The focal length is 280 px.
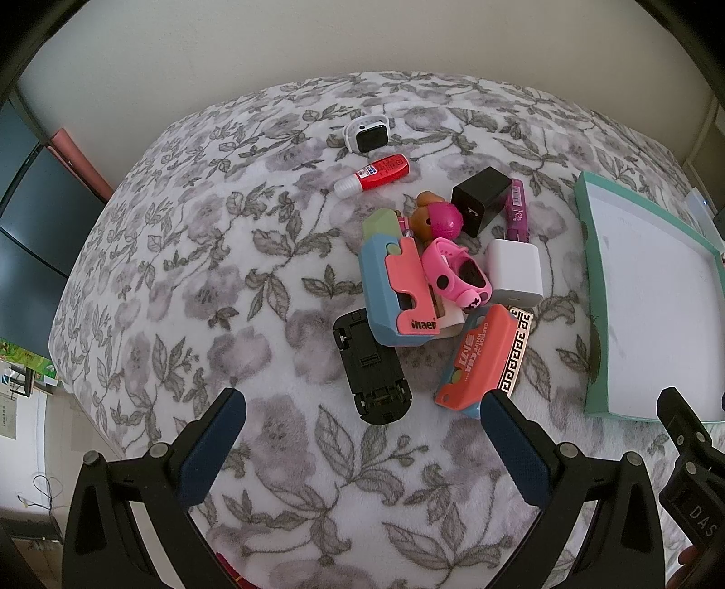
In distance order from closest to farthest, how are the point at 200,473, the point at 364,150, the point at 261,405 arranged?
the point at 200,473 → the point at 261,405 → the point at 364,150

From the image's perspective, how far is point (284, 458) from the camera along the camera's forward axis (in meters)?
0.179

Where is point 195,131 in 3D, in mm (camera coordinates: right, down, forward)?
(-365, -396, 437)

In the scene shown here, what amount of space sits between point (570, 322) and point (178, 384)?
34.9cm

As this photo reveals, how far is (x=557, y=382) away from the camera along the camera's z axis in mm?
163

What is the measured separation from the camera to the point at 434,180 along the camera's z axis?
0.814 feet

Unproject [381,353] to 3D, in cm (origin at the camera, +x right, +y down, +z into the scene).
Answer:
(1.3, 2.6, 17.3)

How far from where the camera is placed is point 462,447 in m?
0.162

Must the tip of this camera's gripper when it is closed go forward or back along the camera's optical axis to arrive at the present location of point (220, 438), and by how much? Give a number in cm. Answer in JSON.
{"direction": "back", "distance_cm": 4.8}

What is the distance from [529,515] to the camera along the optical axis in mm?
130

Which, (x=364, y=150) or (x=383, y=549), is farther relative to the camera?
(x=364, y=150)

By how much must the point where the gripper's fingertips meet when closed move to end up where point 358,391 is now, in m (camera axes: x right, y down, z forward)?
(-0.001, 0.015, 0.038)

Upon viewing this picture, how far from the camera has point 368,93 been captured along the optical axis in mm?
343

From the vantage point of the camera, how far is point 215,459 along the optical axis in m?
0.076

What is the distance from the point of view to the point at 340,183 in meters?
0.246

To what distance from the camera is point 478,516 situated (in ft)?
0.459

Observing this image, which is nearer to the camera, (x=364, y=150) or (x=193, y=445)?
(x=193, y=445)

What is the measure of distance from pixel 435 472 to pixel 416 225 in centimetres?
17.8

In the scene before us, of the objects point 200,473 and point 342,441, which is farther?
point 342,441

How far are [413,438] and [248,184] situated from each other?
0.321m

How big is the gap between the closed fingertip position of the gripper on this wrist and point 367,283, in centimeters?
5.9

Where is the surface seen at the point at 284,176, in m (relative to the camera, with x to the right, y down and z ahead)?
(-0.089, -0.158, 0.289)

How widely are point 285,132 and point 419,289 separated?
0.335m

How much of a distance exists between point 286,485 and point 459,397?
138mm

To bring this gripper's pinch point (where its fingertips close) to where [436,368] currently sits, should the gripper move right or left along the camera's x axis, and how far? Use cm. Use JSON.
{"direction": "right", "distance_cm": 5.2}

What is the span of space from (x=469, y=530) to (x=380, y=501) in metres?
0.068

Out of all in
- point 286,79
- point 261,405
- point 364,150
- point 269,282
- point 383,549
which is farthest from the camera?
point 286,79
